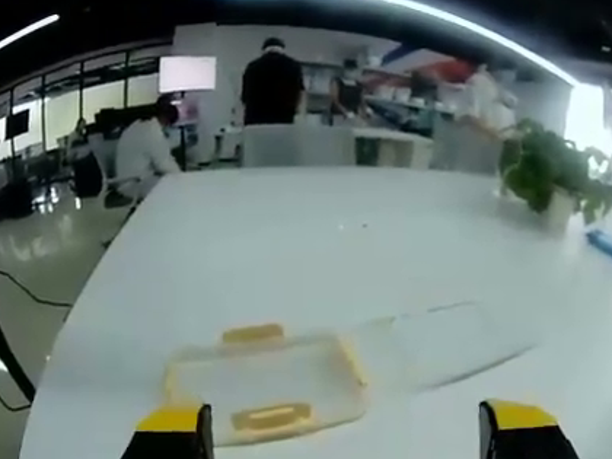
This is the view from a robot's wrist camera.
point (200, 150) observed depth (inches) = 171.4
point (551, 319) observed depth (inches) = 12.5
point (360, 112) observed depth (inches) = 156.2
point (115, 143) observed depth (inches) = 69.3
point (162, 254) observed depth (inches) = 18.7
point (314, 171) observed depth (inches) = 41.9
